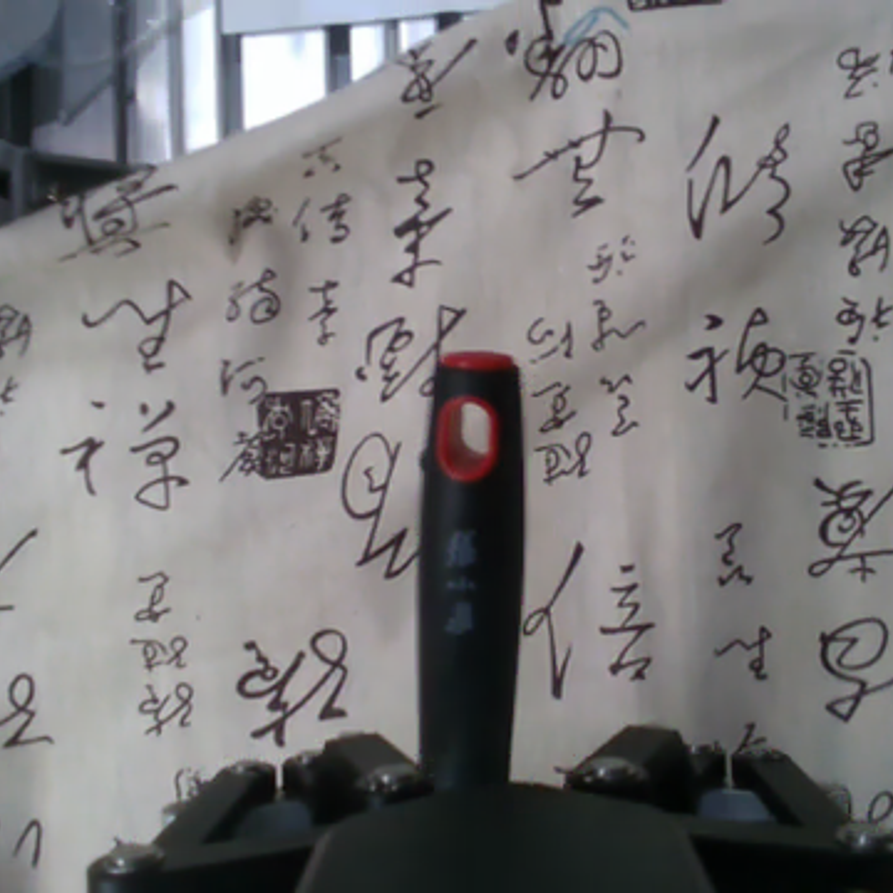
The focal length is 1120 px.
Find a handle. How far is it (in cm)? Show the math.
Position in the image: (472, 507)
Endpoints: (420, 570), (522, 570)
Size in pixels = 522 - 420 = 102 px
Actual size: about 2.4 cm
Distance from the camera = focal length * actual size / size in pixels = 1120 * 2.4 / 102 = 26.4 cm
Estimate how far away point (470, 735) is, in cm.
26.5
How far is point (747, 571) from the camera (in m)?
0.372
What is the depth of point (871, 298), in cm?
37.2
